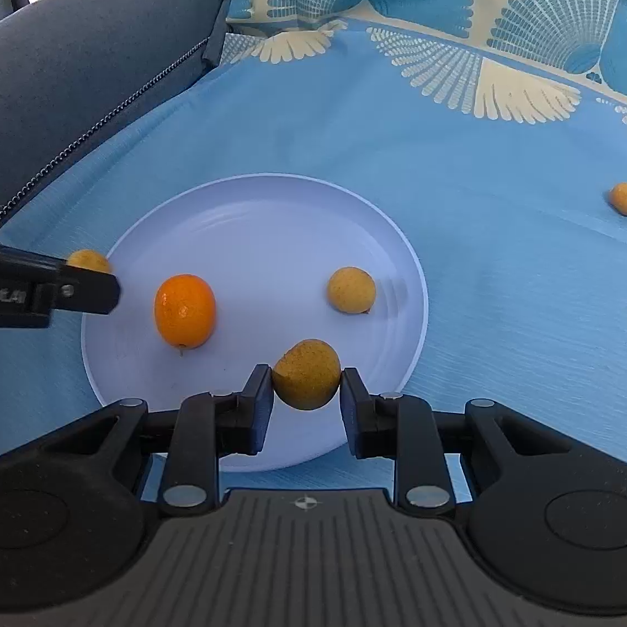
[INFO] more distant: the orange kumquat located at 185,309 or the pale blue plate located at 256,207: the pale blue plate
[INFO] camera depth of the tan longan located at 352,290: 0.22 metres
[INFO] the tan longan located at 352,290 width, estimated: 0.03 metres
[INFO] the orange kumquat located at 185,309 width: 0.03 metres
